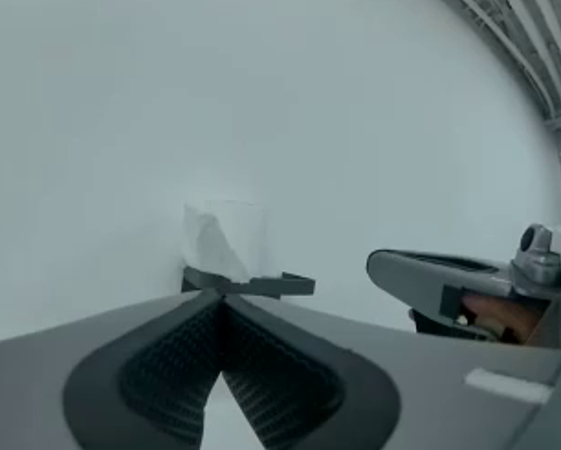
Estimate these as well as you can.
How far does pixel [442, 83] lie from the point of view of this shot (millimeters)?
866
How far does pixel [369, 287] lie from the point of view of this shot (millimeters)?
570
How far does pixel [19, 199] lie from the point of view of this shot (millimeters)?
259
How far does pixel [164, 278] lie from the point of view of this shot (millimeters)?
360
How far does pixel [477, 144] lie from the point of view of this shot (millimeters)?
949
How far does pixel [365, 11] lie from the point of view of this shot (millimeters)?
700
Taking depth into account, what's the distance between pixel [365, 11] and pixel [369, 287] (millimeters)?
779
